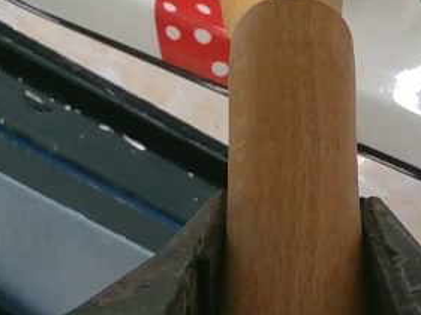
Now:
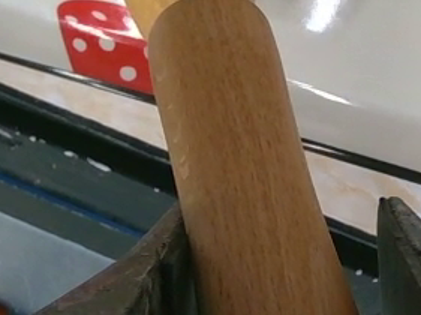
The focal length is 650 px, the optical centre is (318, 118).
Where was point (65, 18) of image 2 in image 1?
[163, 5]
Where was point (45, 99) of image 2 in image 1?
[97, 72]
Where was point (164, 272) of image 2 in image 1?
on the gripper
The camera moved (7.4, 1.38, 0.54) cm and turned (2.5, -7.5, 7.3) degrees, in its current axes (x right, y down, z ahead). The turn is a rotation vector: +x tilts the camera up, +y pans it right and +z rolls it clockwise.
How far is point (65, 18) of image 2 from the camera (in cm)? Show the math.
In image 1: (163, 5)
Lens distortion: small
Corrected for the turn = (163, 5) rotated by (-2.5, 7.5, -7.3) degrees = (240, 51)
Parallax in x = 240 − 65 = 175 px
Pixels from centre = 240 − 318 = -78 px
Depth = (focal length × move right − pixels from centre × move ahead) ÷ parallax = (650 × 7.4 − (-78) × 0.54) ÷ 175 = (4810 − (-42.12)) ÷ 175 = 4852.12 ÷ 175 = 27.7 cm
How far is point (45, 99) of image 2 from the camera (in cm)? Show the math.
In image 1: (97, 72)
Lens distortion: small
Corrected for the turn = (97, 72) rotated by (-2.5, 7.5, -7.3) degrees = (186, 124)
Parallax in x = 186 − 45 = 141 px
Pixels from centre = 186 − 318 = -132 px
Depth = (focal length × move right − pixels from centre × move ahead) ÷ parallax = (650 × 7.4 − (-132) × 0.54) ÷ 141 = (4810 − (-71.28)) ÷ 141 = 4881.28 ÷ 141 = 34.6 cm
